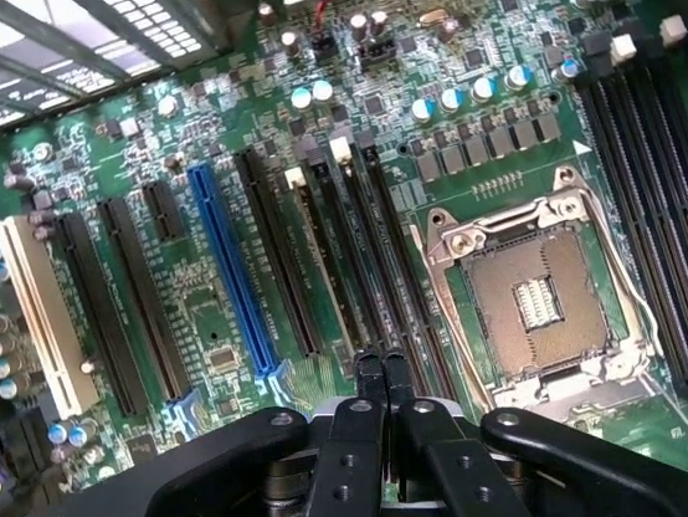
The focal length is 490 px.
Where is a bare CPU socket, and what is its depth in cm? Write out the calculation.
Position in the image: (537, 301)
Opposite edges: (516, 240), (559, 367)
Size in the image = √((559 − 516)² + (367 − 240)²) = 134 px
True size ≈ 5.6 cm
Depth = focal length × true size / size in the image = 490 × 5.6 / 134 = 20.5 cm
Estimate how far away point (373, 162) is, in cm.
19.4
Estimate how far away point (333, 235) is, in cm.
20.4
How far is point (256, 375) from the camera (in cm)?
19.9
